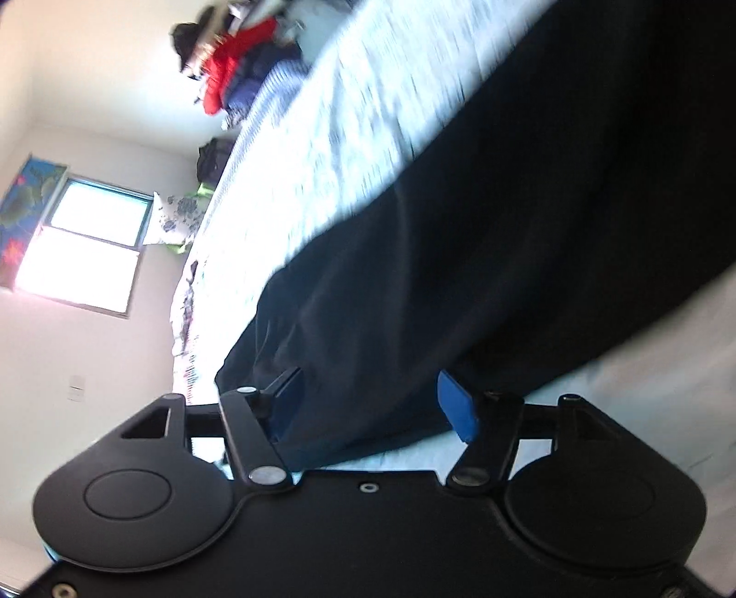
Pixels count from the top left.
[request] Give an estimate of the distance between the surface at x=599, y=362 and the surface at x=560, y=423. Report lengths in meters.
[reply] 0.054
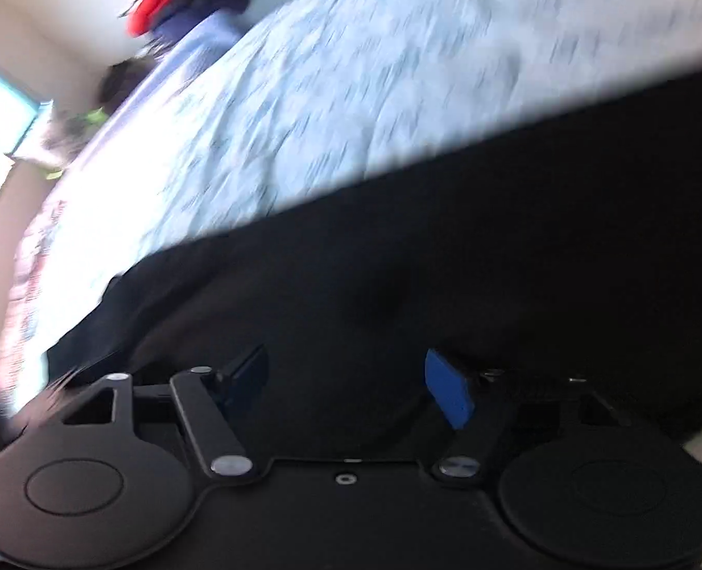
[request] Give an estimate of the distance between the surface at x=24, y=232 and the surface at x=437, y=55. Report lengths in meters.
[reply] 2.599
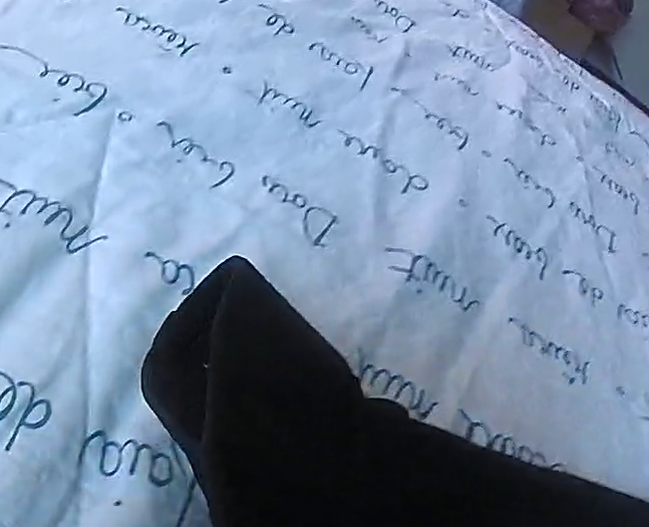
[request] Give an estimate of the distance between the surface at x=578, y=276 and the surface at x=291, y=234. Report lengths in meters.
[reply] 0.168
